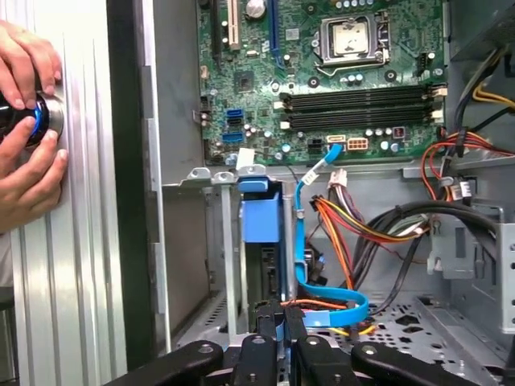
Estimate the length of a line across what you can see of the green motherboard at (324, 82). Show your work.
Real size ≈ 24.8 cm
Opposite edges: (200, 82), (445, 82)
Apparent size = 445 - 200 = 245 px
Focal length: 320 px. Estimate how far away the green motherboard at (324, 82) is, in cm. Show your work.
Distance = focal length * real size / apparent size = 320 * 24.8 / 245 = 32.4 cm
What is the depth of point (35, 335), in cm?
40.9
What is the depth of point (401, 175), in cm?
32.8
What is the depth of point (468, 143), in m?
0.272
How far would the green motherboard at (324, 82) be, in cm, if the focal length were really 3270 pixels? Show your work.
Distance = focal length * real size / apparent size = 3270 * 24.8 / 245 = 331.0 cm
